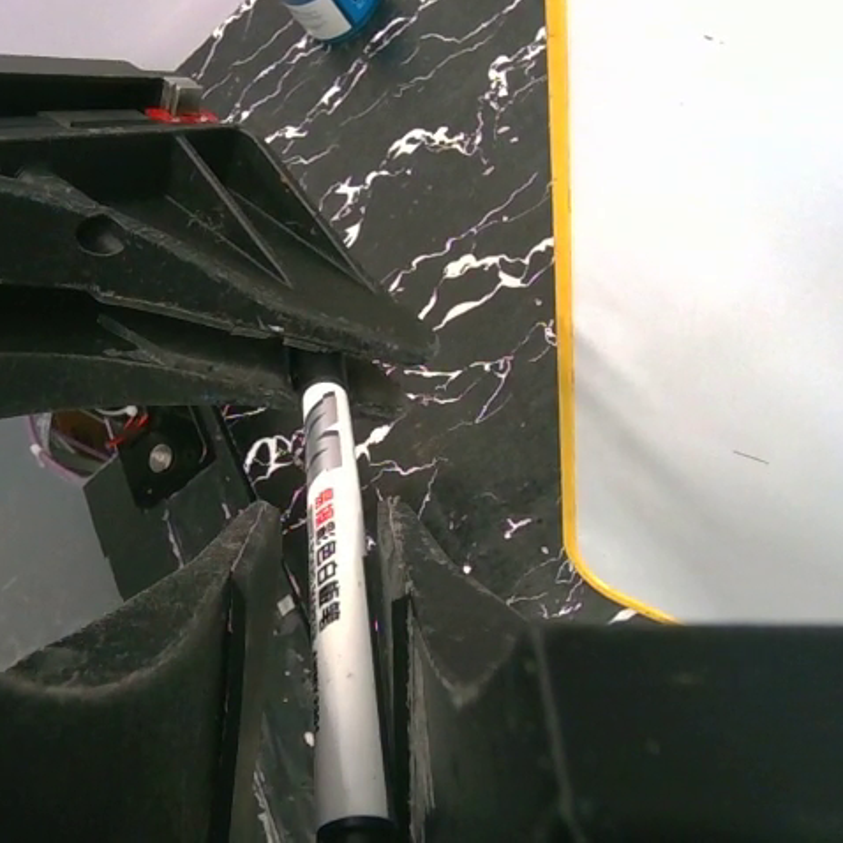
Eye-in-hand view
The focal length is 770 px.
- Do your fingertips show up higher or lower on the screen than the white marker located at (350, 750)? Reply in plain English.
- The fingertips are higher in the shot.
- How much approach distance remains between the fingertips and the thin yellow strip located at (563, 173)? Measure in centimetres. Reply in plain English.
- The thin yellow strip located at (563, 173) lies ahead of the gripper tips, along the gripper axis, by 12.7 centimetres.
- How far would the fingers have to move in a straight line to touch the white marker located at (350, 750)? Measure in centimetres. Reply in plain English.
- Right now, the white marker located at (350, 750) is 5.6 centimetres from the gripper tips.
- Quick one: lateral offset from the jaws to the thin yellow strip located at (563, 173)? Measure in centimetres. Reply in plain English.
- Lining my fingers up with the thin yellow strip located at (563, 173) takes a sideways move of 7.1 centimetres to the right.
